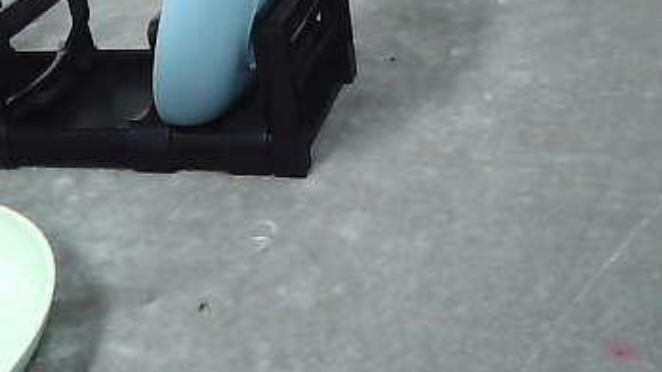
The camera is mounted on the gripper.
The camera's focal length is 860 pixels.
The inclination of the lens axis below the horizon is 32°.
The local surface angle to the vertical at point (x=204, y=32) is 23°.
